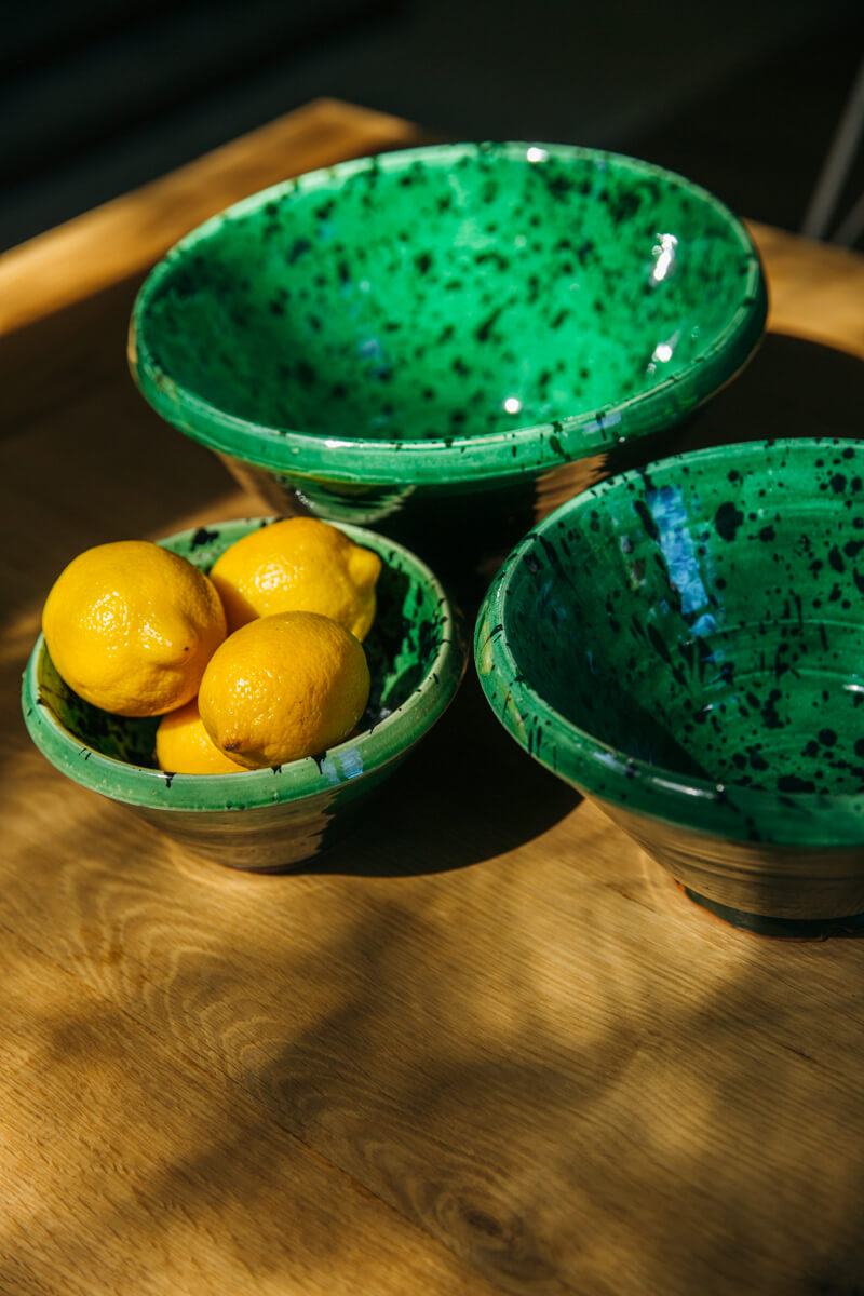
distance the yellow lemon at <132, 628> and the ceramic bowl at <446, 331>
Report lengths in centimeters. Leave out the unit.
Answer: 31.1
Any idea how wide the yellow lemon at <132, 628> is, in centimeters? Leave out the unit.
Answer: 6.1
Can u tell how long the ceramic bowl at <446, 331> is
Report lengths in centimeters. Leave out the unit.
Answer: 29.7
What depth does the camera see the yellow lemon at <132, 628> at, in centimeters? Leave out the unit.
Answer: 63.0
